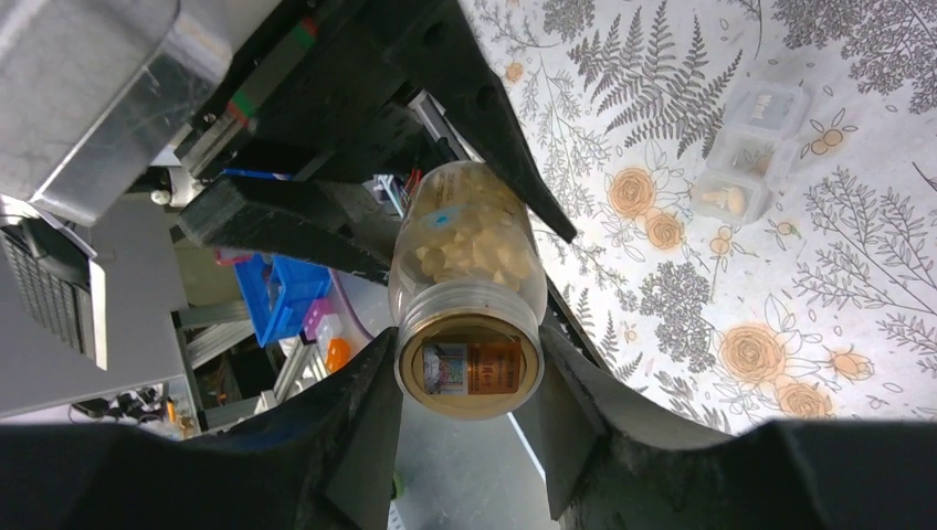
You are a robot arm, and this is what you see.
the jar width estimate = 0.047 m.
